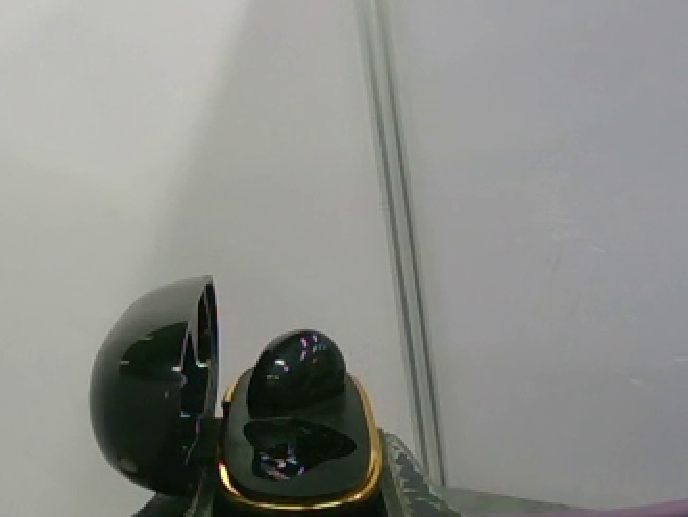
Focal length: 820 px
Of the spot at pixel (584, 322) and the spot at pixel (82, 232), the camera is farther from the spot at pixel (584, 322).
Of the spot at pixel (1, 124) and the spot at pixel (549, 503), the camera is farther from the spot at pixel (549, 503).
The estimated distance from the spot at pixel (647, 451) to the spot at pixel (549, 503) is 13.4 cm.
In this image, the depth of the spot at pixel (647, 451) is roughly 87.8 cm.
